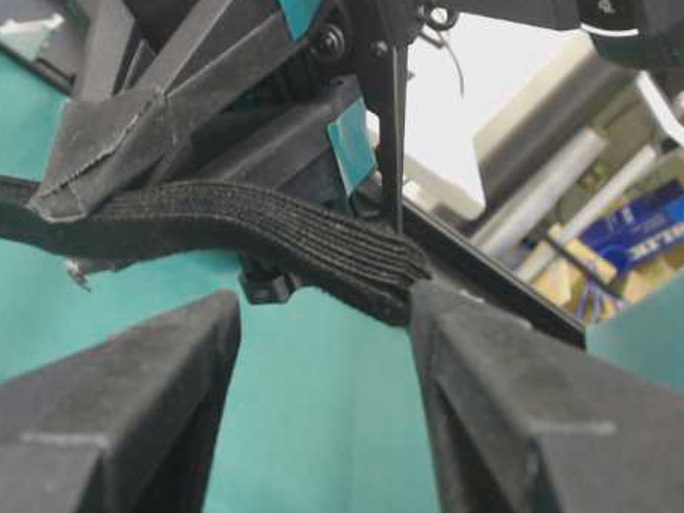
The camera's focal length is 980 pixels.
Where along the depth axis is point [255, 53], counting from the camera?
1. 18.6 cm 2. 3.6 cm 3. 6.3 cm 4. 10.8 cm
1. 18.6 cm
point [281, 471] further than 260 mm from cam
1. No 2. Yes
2. Yes
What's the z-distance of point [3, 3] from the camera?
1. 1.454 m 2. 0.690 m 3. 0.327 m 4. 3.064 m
2. 0.690 m
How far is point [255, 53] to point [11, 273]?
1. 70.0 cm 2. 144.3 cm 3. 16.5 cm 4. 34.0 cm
4. 34.0 cm
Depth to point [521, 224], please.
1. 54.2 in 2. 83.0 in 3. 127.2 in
3. 127.2 in
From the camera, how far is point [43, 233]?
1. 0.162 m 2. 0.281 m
1. 0.162 m
